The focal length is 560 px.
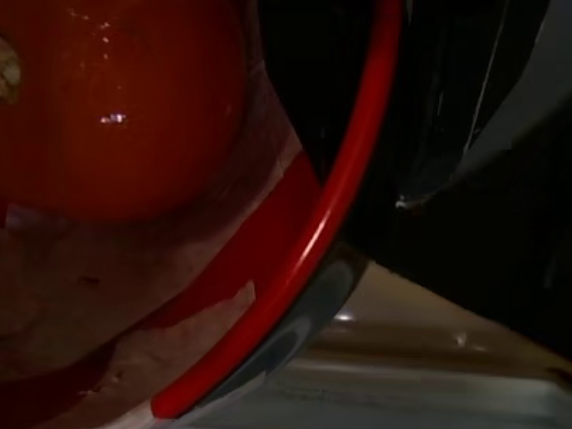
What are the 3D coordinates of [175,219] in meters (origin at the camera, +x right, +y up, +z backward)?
(-0.026, -0.002, -0.137)

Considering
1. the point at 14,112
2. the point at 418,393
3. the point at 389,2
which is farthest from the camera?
the point at 418,393

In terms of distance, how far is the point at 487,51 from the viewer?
2.57 inches

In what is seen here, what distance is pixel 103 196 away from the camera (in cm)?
12.1

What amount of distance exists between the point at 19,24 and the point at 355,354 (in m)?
0.55

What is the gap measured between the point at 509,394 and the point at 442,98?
0.55m

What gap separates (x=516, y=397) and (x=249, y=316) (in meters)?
0.56

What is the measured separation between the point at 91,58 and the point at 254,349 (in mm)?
73

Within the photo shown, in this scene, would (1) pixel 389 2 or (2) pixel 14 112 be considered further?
(2) pixel 14 112

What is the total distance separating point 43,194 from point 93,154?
0.02 meters

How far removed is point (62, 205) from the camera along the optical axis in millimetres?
127

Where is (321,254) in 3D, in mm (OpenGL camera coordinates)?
(4, -5, -61)

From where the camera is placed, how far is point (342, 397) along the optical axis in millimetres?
526

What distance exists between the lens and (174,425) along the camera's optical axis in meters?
0.07

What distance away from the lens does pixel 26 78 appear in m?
0.11

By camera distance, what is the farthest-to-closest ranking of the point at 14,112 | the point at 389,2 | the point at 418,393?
1. the point at 418,393
2. the point at 14,112
3. the point at 389,2

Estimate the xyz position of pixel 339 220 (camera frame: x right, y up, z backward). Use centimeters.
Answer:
(0.6, -0.1, -6.0)

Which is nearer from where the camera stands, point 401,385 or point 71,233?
point 71,233

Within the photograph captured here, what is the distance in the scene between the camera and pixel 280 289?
6.1 cm

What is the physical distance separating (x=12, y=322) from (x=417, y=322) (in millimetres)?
556

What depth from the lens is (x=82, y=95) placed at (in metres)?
0.11

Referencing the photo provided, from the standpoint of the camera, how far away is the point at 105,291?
141 millimetres
